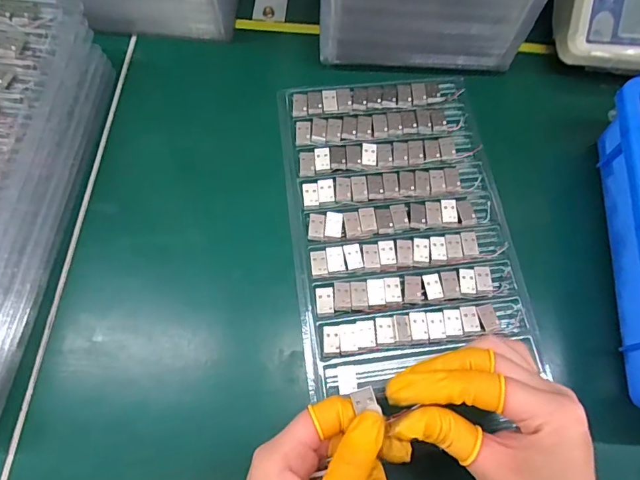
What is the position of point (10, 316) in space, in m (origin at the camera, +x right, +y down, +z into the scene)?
(-0.201, 0.050, 0.305)

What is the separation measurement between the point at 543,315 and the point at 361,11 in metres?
0.295

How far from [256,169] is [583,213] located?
27.0 cm

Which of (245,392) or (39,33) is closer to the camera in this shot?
(245,392)

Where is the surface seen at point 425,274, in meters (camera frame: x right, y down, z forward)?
(0.077, 0.025, 0.332)

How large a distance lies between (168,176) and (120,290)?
0.096 m

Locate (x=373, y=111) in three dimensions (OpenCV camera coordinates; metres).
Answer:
(0.045, -0.108, 0.382)

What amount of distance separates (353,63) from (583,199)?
226mm

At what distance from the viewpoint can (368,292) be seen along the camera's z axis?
0.326 metres

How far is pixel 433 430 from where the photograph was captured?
22.5 cm

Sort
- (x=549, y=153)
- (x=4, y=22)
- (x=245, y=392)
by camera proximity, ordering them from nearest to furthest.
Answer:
(x=245, y=392) < (x=4, y=22) < (x=549, y=153)

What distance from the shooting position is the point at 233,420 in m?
0.299

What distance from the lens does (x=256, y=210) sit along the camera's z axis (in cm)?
35.8

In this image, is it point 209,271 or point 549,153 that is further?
point 549,153

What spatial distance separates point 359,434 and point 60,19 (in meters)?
0.355

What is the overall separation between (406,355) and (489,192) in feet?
0.481

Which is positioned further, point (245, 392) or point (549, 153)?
point (549, 153)

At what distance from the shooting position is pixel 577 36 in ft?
1.243

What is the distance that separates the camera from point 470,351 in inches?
9.60

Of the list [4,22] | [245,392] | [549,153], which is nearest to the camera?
[245,392]

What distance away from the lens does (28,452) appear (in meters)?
0.294

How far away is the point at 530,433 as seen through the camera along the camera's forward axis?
212 mm

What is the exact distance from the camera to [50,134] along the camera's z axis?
1.094 ft
